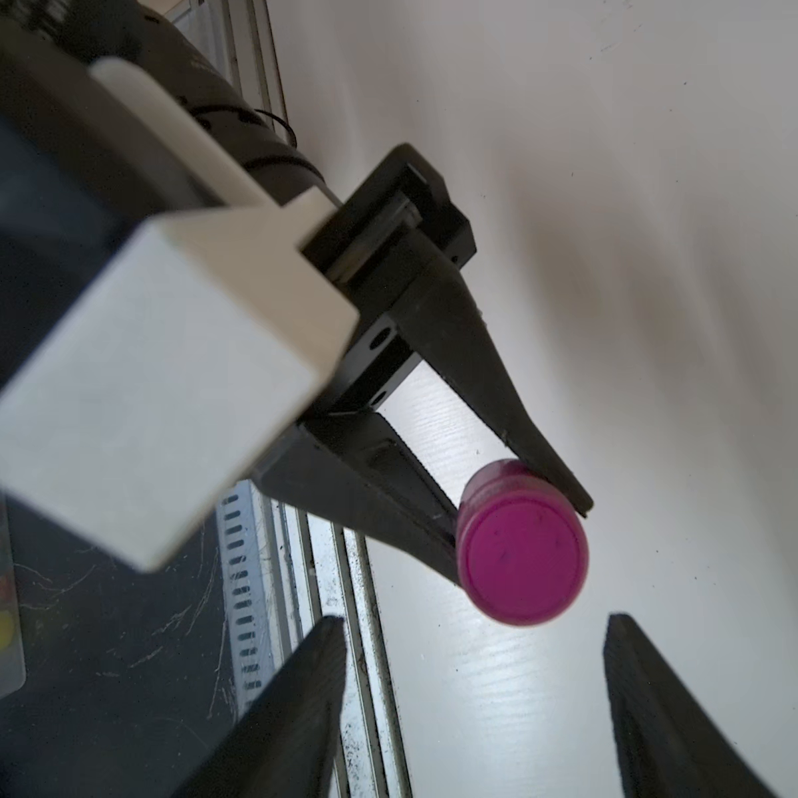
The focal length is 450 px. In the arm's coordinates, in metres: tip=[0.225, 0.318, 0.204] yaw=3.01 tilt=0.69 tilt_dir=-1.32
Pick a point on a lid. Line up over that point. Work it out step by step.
Lid: pixel (523, 563)
Going straight down, the gripper lands at: (493, 619)
Error right in the picture ≈ 0.007 m
Error up in the picture ≈ 0.014 m
Picture right, in the arm's axes = (cos(yaw), sin(yaw)) = (cos(3.01), sin(3.01)) = (-0.991, 0.131)
Picture up, in the arm's axes = (-sin(yaw), cos(yaw)) = (-0.131, -0.991)
Move = error right × picture right + error up × picture up = 0.007 × (-0.991, 0.131) + 0.014 × (-0.131, -0.991) = (-0.009, -0.013) m
Goal = tip + move = (0.225, 0.318) + (-0.009, -0.013) = (0.216, 0.305) m
Distance to move = √((-0.009)² + (-0.013)²) = 0.016 m
Already lined up (within 0.02 m)? 0.016 < 0.02, so yes
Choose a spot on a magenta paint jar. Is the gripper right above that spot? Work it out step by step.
Magenta paint jar: pixel (487, 481)
Going straight down, the gripper lands at: (493, 619)
Error right in the picture ≈ -0.003 m
Error up in the picture ≈ 0.033 m
Picture right, in the arm's axes = (cos(yaw), sin(yaw)) = (cos(3.01), sin(3.01)) = (-0.991, 0.131)
Picture up, in the arm's axes = (-sin(yaw), cos(yaw)) = (-0.131, -0.991)
Move = error right × picture right + error up × picture up = -0.003 × (-0.991, 0.131) + 0.033 × (-0.131, -0.991) = (-0.001, -0.033) m
Goal = tip + move = (0.225, 0.318) + (-0.001, -0.033) = (0.224, 0.285) m
Distance to move = √((-0.001)² + (-0.033)²) = 0.033 m
Lined up (within 0.02 m)? 0.033 ≥ 0.02, so no
